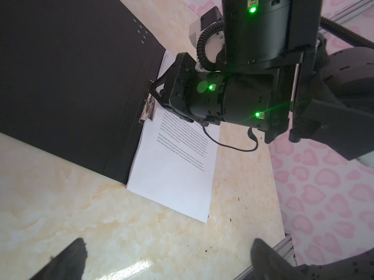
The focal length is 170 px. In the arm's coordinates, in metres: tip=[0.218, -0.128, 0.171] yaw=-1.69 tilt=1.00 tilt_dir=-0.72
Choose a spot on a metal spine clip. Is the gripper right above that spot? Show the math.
Metal spine clip: at (147, 110)
Where the gripper would land: (78, 227)
Gap right in the picture ≈ 0.093 m
Gap up in the picture ≈ 0.184 m
Picture right, in the arm's axes = (cos(yaw), sin(yaw)) = (cos(-1.69), sin(-1.69)) = (-0.119, -0.993)
Picture up, in the arm's axes = (-sin(yaw), cos(yaw)) = (0.993, -0.119)
Move = gap right × picture right + gap up × picture up = 0.093 × (-0.119, -0.993) + 0.184 × (0.993, -0.119) = (0.172, -0.114) m
Goal = tip + move = (0.218, -0.128) + (0.172, -0.114) = (0.390, -0.242) m
Distance to move = √(0.172² + (-0.114)²) = 0.206 m
Lined up (within 0.02 m)? 0.206 ≥ 0.02, so no
